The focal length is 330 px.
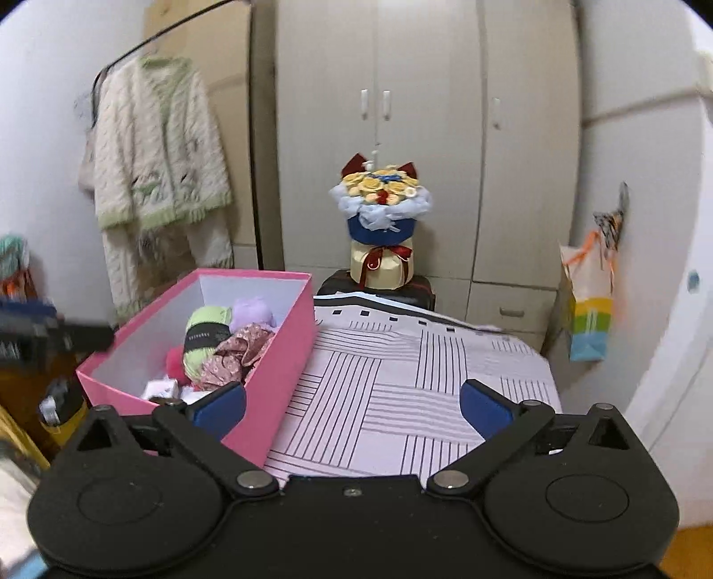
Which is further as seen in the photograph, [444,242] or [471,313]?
[471,313]

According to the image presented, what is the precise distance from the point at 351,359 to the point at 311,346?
0.064 meters

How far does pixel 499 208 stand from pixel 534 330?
1.644ft

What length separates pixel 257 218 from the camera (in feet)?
3.186

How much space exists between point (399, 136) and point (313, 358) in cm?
81.8

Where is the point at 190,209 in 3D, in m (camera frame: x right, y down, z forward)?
(-0.603, -0.377, 1.105)

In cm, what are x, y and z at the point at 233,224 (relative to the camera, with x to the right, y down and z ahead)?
(-51.6, -37.1, 136.0)

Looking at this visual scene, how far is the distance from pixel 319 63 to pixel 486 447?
1194 millimetres

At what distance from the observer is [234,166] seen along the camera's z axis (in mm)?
1230

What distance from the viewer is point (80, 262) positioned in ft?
3.975

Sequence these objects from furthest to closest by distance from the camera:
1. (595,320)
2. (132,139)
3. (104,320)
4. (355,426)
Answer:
(104,320) → (132,139) → (595,320) → (355,426)

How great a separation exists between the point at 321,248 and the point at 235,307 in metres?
0.794

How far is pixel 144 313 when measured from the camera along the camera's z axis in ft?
1.251

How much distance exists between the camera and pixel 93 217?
1.232 m

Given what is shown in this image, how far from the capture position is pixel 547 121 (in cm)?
81.4

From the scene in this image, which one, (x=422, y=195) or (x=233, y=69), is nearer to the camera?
(x=422, y=195)

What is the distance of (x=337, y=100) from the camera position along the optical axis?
943 mm

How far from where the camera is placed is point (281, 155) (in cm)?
106.7

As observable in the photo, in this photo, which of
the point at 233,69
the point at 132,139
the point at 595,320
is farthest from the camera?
the point at 233,69

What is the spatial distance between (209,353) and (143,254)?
1.409 metres

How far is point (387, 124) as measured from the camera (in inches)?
37.40

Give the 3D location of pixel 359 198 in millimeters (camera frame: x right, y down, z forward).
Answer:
(19, -286, 828)
